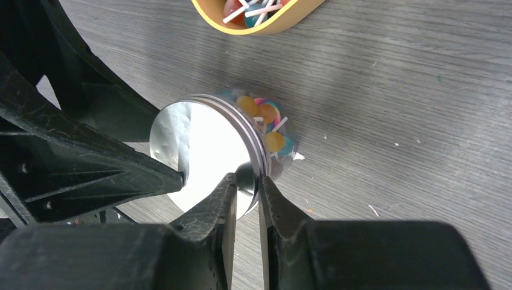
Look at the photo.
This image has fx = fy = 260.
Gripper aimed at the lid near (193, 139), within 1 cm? No.
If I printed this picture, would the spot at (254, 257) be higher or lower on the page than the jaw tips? Lower.
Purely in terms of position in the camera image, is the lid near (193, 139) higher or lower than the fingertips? Higher.
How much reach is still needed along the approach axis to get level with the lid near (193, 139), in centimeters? 2.3
